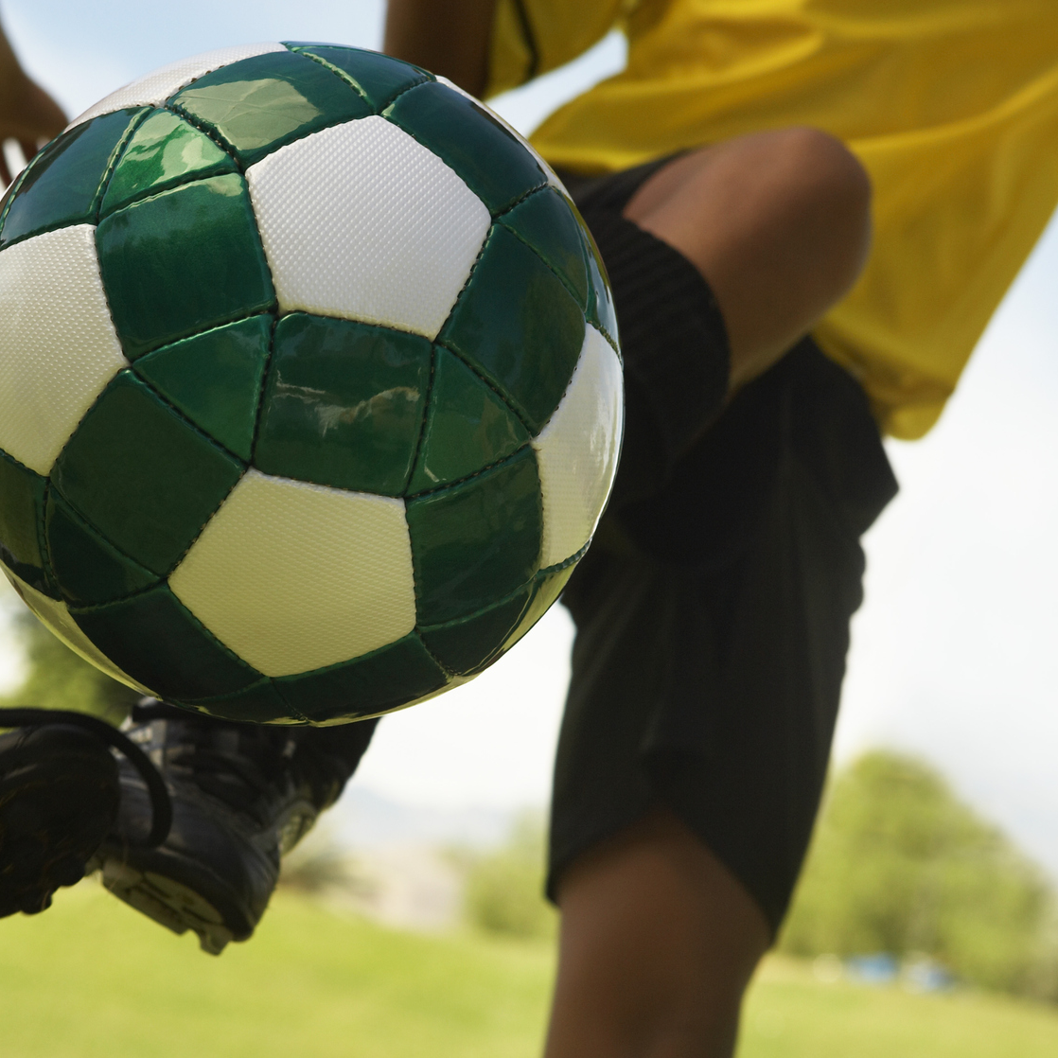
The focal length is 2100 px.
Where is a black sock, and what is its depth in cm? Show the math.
Position in the image: (660, 350)
Opposite edges: (620, 205), (663, 483)
Apparent size = √((663 − 620)² + (483 − 205)²) = 281 px
Physical size ≈ 11.5 cm
Distance from the camera = focal length × physical size ÷ apparent size = 2100 × 11.5 ÷ 281 = 85.9 cm
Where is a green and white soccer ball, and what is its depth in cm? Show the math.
Position in the image: (289, 382)
Opposite edges: (222, 51), (348, 719)
Apparent size = √((348 − 222)² + (719 − 51)²) = 680 px
Physical size ≈ 23.4 cm
Distance from the camera = focal length × physical size ÷ apparent size = 2100 × 23.4 ÷ 680 = 72.3 cm
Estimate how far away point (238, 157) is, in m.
0.723
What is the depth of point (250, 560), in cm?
71.9
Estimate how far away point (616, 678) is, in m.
1.123
